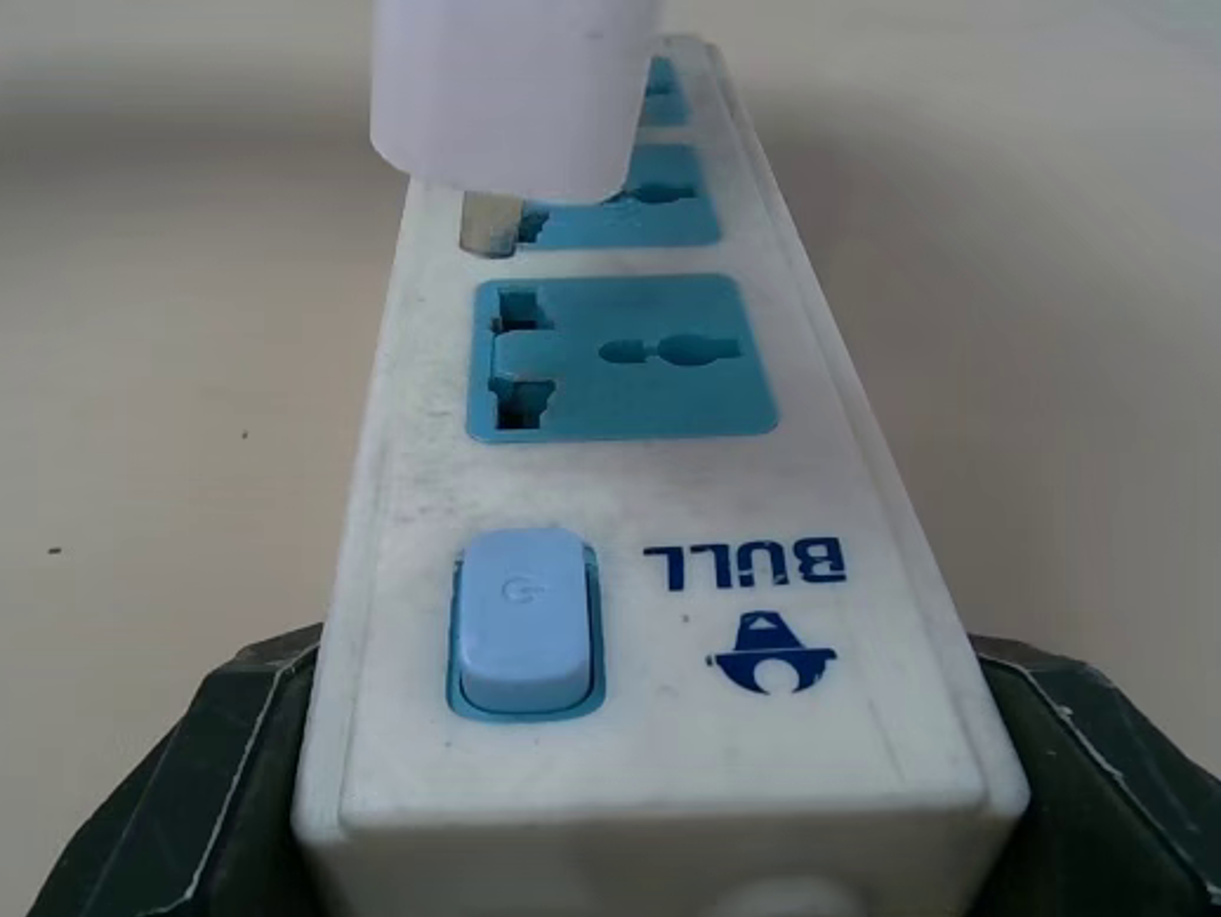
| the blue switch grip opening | 1.0 cm |
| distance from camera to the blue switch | 7.4 cm |
